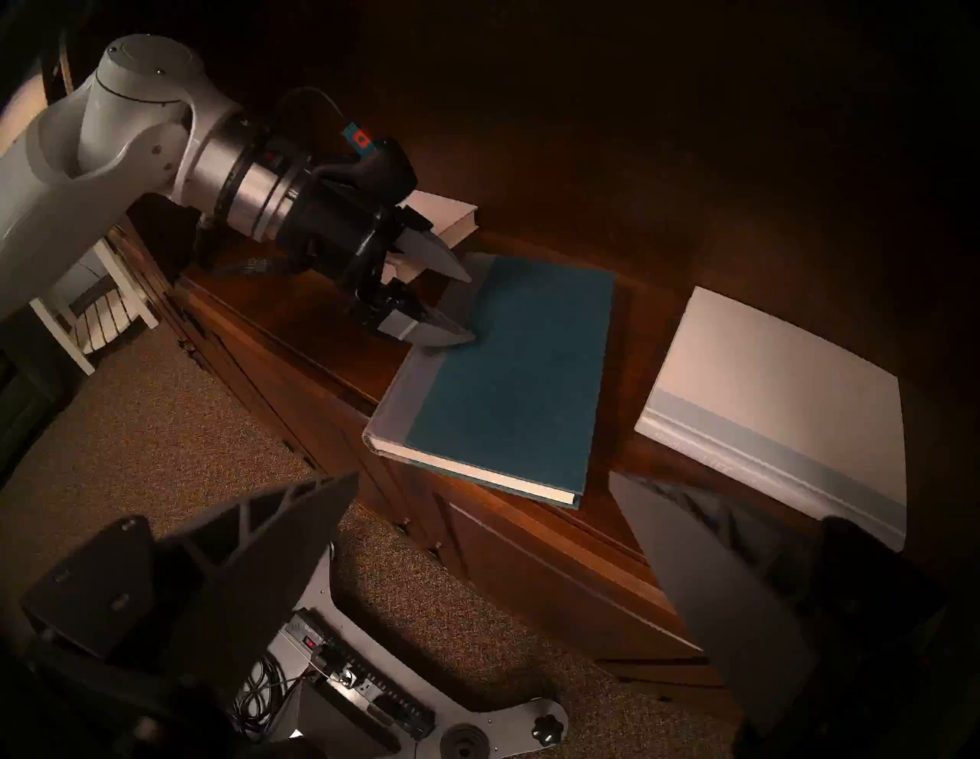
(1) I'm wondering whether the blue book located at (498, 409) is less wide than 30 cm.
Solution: yes
